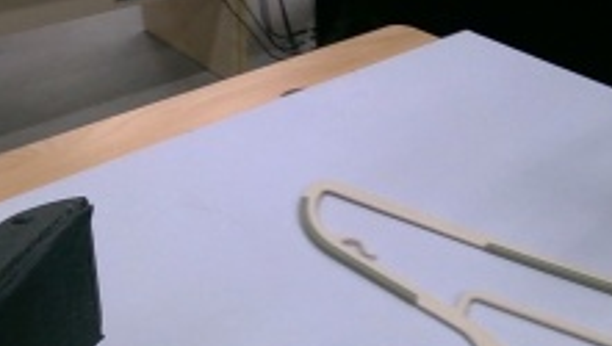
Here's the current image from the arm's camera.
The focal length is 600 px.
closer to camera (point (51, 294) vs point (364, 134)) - point (51, 294)
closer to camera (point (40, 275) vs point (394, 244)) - point (40, 275)
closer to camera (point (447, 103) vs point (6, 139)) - point (447, 103)
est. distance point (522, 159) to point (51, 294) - 0.48 metres
